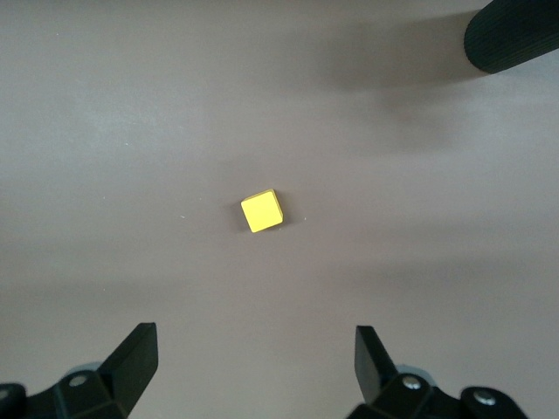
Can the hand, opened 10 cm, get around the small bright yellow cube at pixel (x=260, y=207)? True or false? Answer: True
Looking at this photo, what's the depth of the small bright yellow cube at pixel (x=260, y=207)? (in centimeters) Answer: It's roughly 49.3 cm from the lens.
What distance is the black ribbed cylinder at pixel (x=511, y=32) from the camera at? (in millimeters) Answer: Depth: 404 mm.
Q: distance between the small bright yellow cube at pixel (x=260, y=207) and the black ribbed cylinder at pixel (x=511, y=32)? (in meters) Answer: 0.383 m or so.
